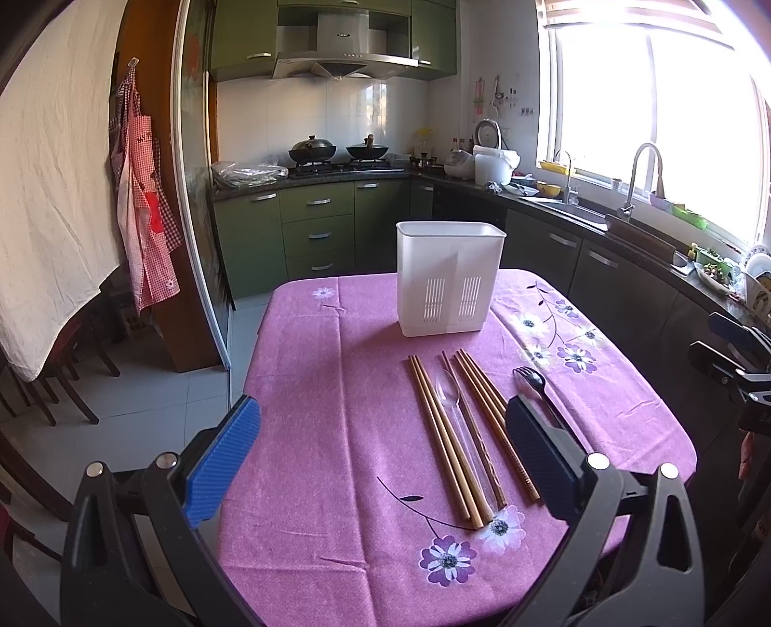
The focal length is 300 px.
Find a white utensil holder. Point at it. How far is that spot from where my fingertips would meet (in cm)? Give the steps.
Where the fingertips would meet: pixel (381, 394), depth ≈ 13.1 cm
White utensil holder: pixel (448, 279), depth ≈ 38.6 cm
Ahead = object depth - fingertip depth = 38.6 - 13.1 = 25.5 cm
Right of the fingertips ≈ 8.9 cm
Down from the fingertips ≈ -8.4 cm
Total distance = sqrt(ahead^2 + right^2 + down^2) = sqrt(25.5^2 + 8.9^2 + (-8.4)^2) = 28.3 cm
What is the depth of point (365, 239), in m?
1.941
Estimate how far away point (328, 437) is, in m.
0.289
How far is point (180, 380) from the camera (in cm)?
125.0
